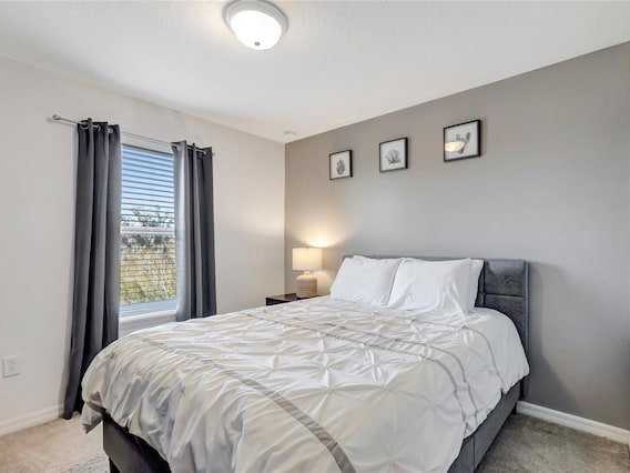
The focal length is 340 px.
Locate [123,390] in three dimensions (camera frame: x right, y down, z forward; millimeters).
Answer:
(-833, 671, 1515)

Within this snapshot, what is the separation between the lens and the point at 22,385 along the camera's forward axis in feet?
7.86

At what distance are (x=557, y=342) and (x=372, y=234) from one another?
1.72m

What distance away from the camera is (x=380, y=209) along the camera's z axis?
3.30 metres

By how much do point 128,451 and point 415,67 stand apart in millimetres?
2772

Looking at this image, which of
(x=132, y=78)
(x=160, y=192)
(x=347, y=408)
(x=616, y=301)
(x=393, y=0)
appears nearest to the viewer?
(x=347, y=408)

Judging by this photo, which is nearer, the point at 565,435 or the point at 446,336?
the point at 446,336

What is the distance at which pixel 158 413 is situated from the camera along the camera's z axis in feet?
4.31

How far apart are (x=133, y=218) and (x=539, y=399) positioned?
348cm

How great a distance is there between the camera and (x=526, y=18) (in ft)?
6.07

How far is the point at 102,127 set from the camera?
2.70 meters

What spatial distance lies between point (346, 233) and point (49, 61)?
2.73 m

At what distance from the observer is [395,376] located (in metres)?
1.22

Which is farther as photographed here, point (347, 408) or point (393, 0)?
point (393, 0)

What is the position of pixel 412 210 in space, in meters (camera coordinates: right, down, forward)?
(0.89, -0.24, 3.06)

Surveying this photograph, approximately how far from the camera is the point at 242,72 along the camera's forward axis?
249 cm

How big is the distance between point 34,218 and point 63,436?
1.47m

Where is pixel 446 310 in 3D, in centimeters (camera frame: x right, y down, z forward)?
(89, 50, 226)

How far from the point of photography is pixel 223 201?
11.8 ft

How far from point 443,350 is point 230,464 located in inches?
39.6

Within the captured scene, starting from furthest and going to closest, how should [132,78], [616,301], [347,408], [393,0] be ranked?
[132,78]
[616,301]
[393,0]
[347,408]

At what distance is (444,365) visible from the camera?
4.65ft

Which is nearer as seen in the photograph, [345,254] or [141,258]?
[141,258]
